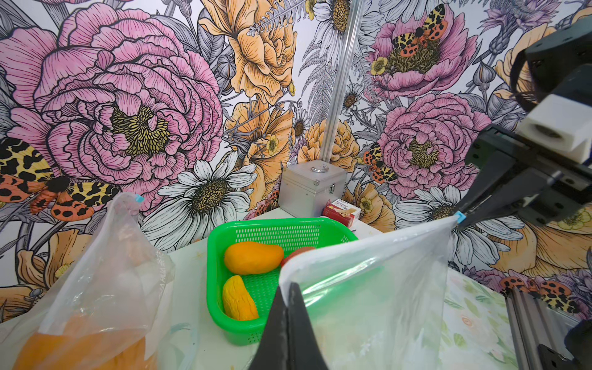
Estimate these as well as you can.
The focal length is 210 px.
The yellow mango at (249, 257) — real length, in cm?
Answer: 14.3cm
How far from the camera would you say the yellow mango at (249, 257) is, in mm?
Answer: 483mm
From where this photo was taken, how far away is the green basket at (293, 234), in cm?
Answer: 58.4cm
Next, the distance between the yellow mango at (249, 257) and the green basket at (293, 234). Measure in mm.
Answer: 146mm
